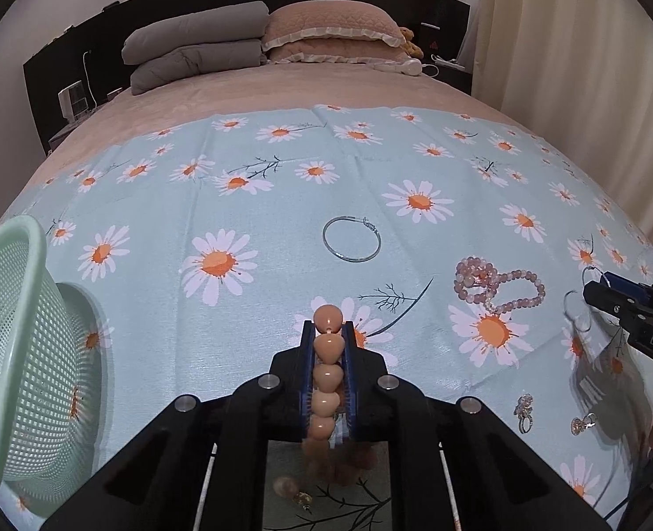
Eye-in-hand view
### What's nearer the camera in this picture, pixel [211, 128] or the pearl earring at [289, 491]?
pearl earring at [289, 491]

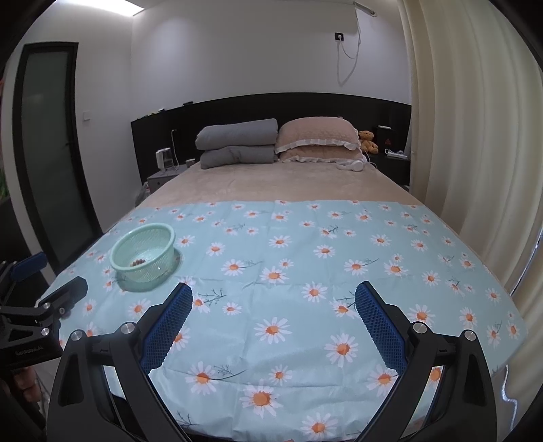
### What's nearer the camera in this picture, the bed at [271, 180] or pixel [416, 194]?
bed at [271, 180]

